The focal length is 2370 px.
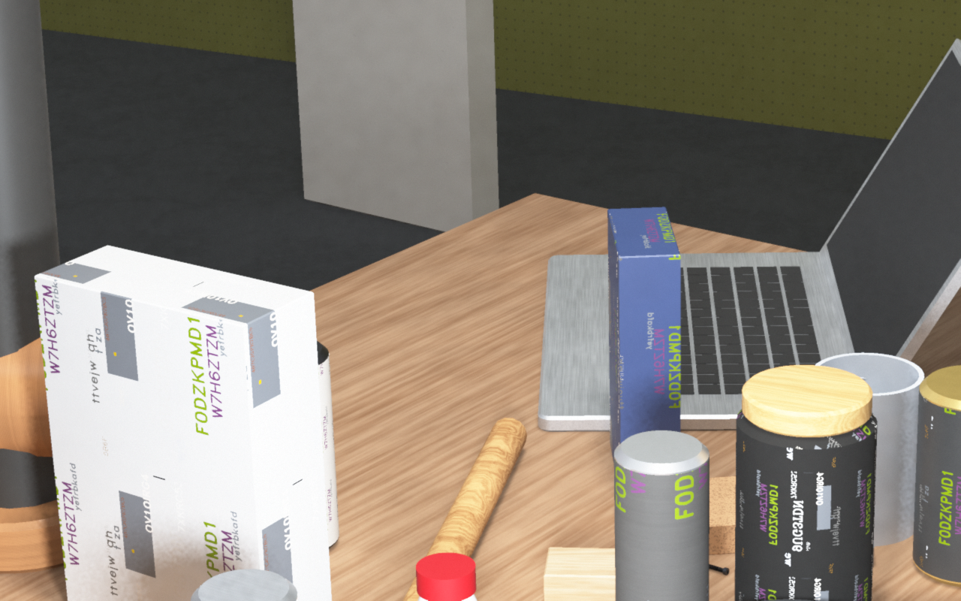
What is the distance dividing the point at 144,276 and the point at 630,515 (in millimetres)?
309

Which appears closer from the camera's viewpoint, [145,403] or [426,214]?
[145,403]

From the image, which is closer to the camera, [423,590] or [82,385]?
[423,590]

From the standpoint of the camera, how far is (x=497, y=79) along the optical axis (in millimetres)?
4912

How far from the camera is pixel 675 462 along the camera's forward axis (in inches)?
51.11

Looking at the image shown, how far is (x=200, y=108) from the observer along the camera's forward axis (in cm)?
484.5

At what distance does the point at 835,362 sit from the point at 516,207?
66.6 cm

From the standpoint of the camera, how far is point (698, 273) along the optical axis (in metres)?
1.928

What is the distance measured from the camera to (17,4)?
141.5 cm

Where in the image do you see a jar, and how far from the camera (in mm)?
(805,486), 1321 mm

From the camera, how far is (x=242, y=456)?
131.1 cm

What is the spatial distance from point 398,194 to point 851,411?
282.7 cm

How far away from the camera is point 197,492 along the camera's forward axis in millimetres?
1341

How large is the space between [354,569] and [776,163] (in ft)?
9.834

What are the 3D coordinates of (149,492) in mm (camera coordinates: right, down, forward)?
(-190, 110, 1365)

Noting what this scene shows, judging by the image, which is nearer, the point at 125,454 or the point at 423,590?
the point at 423,590

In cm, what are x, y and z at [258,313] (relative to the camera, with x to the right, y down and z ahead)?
(-12.1, 0.7, 129.5)

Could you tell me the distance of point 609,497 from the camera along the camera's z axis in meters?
1.568
